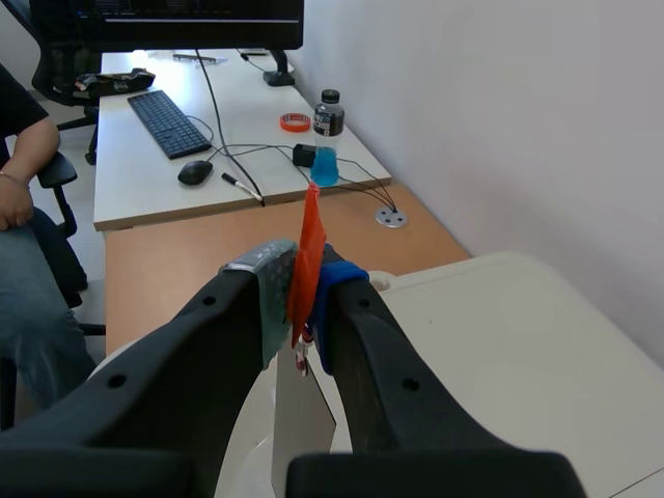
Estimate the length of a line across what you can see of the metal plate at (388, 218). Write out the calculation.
Actual span ≈ 7.5 cm
Opposite edges: (375, 214), (406, 222)
Span in the image = √((406 − 375)² + (222 − 214)²) = 32 px
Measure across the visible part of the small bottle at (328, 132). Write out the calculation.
Actual span ≈ 23.0 cm
Opposite edges: (326, 186), (330, 90)
Span in the image = √((330 − 326)² + (186 − 90)²) = 96 px
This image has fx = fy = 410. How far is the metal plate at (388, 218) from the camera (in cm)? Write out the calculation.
Distance = focal length × actual span / span in the image = 410 × 7.5 / 32 = 96.1 cm
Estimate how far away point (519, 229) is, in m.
0.747
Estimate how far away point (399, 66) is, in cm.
98.0
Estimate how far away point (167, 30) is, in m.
1.116
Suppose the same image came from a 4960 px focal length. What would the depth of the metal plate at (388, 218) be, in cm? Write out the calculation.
Distance = focal length × actual span / span in the image = 4960 × 7.5 / 32 = 1162.5 cm
